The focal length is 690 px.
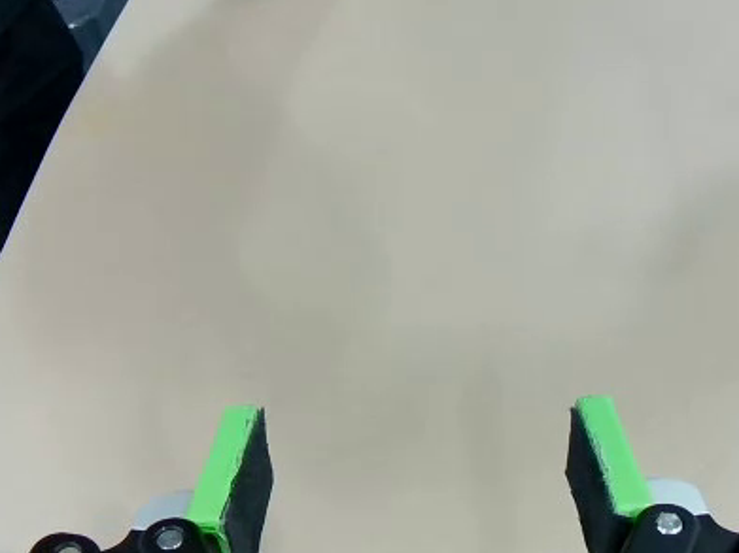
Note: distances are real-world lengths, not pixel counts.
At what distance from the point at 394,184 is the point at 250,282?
11.7 centimetres

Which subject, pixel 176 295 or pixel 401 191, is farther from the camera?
pixel 401 191

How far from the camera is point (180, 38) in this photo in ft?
1.741

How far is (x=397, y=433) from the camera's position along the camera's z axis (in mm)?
368

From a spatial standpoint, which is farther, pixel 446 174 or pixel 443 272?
pixel 446 174

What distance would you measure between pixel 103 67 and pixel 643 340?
0.457 meters

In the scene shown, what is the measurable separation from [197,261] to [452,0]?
0.319 meters

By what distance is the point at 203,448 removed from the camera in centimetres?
36.2

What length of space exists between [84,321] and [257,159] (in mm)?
161

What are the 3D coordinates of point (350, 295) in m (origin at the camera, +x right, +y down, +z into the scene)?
(-0.011, 0.011, 0.411)

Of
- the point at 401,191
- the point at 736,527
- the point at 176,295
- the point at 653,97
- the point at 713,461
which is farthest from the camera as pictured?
the point at 653,97

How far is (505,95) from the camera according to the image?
498 mm

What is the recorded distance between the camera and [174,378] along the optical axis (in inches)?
15.08

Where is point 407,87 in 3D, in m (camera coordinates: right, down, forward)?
(0.027, -0.141, 0.499)

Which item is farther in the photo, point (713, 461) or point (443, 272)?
point (443, 272)

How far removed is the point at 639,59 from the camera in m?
0.524

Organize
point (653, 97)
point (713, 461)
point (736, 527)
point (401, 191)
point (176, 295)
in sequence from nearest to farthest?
point (736, 527)
point (713, 461)
point (176, 295)
point (401, 191)
point (653, 97)

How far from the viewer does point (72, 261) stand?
16.63 inches

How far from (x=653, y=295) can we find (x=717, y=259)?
0.203 ft

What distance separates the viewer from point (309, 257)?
42.4 cm

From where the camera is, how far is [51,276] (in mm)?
416

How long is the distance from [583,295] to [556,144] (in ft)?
0.404

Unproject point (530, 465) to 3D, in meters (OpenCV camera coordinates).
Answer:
(0.086, 0.104, 0.358)
